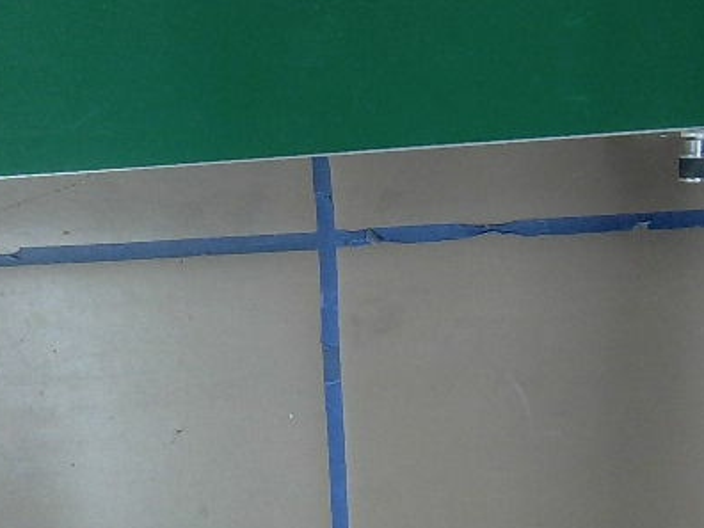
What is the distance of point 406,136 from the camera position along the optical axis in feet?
1.277

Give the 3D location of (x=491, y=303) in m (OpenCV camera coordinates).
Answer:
(0.080, 0.023, 0.479)

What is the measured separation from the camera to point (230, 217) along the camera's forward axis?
0.465 meters

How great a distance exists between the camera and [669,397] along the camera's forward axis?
0.492 metres

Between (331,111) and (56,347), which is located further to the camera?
(56,347)

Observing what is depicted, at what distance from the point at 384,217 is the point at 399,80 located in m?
0.101

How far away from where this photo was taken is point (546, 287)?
47.9 centimetres

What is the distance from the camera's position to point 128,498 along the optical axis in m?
0.488

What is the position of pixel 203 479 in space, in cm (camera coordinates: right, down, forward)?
(-8.9, 12.9, 48.8)

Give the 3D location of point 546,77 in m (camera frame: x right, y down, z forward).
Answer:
(0.089, -0.085, 0.389)

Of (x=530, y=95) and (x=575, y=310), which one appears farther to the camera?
(x=575, y=310)

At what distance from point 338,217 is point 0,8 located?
199 millimetres

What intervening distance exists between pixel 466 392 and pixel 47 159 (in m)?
0.264

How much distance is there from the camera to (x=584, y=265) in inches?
18.79

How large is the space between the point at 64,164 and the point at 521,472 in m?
0.312

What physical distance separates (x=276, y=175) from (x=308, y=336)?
9.4cm

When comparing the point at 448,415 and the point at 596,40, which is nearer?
the point at 596,40

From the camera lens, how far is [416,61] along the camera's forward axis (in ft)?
1.264

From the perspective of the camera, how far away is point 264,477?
0.490 metres

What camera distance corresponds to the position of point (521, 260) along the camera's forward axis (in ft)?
1.561

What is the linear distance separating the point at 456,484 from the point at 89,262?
9.93 inches
